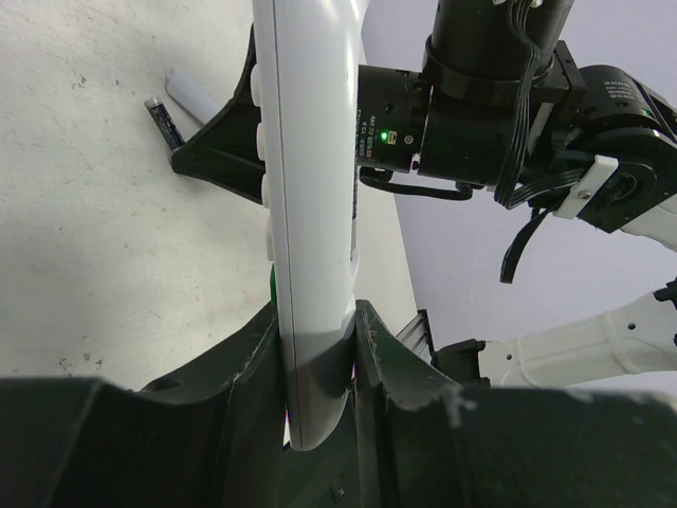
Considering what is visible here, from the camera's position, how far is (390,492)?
0.203 feet

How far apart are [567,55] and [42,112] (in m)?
0.261

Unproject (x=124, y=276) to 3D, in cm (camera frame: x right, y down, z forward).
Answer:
(-11.8, 1.0, 22.9)

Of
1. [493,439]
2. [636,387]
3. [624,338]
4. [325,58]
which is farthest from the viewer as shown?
[636,387]

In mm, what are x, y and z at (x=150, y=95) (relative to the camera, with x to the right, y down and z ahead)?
(-122, -107, 271)

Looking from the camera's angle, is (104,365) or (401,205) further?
(401,205)

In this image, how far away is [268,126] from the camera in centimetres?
7.8

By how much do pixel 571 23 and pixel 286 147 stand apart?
2.694ft

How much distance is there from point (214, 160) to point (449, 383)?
0.225m

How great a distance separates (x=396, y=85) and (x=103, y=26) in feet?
0.590

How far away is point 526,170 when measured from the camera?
0.218 metres

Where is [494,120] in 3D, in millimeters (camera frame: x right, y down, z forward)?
(80, -70, 208)

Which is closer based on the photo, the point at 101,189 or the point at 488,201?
the point at 101,189

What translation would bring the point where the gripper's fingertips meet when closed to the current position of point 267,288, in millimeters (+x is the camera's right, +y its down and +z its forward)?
(-54, 8, 205)

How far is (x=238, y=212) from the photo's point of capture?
33.7 centimetres

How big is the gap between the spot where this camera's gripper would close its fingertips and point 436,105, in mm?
127

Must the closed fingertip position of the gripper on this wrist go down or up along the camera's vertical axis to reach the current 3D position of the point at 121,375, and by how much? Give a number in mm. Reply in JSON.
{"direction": "down", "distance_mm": 44}

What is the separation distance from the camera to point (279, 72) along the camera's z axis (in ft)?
0.237

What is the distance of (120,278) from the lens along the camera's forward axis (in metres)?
0.227

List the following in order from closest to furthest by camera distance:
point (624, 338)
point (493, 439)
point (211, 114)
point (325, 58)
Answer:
point (493, 439) → point (325, 58) → point (211, 114) → point (624, 338)

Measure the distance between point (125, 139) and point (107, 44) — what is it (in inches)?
2.26

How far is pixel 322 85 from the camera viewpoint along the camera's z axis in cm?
7.4

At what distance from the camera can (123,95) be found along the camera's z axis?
25.0 centimetres

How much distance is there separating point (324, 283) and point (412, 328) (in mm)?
679

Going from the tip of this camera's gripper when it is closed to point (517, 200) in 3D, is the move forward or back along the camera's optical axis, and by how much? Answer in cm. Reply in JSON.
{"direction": "forward", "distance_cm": 6.2}

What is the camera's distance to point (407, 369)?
0.275ft

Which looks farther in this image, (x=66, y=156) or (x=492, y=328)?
(x=492, y=328)
